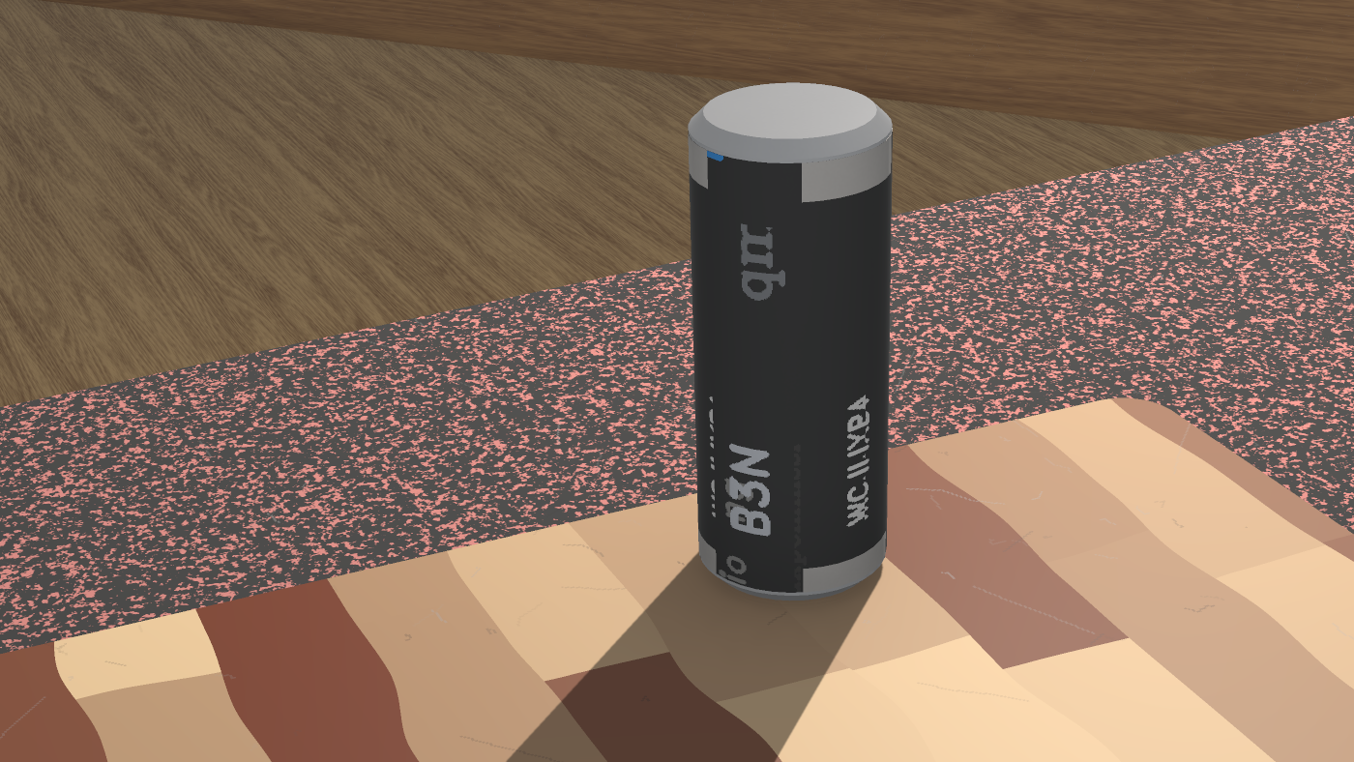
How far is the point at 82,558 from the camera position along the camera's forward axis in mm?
672

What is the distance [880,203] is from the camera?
0.594m

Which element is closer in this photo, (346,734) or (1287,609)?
(346,734)

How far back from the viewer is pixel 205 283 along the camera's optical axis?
3.300 metres

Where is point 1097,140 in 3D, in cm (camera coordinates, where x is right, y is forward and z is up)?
(68.2, 374.5, 39.0)

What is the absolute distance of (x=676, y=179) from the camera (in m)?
3.635

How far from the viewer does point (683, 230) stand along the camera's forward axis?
3.437 metres

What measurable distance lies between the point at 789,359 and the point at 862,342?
20 millimetres

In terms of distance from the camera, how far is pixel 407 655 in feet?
2.017

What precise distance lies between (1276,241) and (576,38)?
3.378 m

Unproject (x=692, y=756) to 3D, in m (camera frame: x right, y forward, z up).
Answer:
(0.004, 0.569, -0.093)

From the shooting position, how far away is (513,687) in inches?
23.59

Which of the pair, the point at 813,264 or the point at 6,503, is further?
the point at 6,503

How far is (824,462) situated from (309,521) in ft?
0.551

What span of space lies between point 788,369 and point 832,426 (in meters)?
0.021

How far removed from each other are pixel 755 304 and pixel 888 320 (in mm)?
42

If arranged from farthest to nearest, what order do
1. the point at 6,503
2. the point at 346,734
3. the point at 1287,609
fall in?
the point at 6,503 → the point at 1287,609 → the point at 346,734

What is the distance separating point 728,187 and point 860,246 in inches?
1.48

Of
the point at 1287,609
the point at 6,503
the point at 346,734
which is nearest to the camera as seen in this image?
the point at 346,734

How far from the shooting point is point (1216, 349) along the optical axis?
781mm

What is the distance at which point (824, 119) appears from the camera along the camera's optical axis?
0.590 metres

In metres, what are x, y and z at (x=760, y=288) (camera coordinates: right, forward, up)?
(0.021, 0.592, 0.024)

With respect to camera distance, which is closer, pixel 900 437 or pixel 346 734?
pixel 346 734
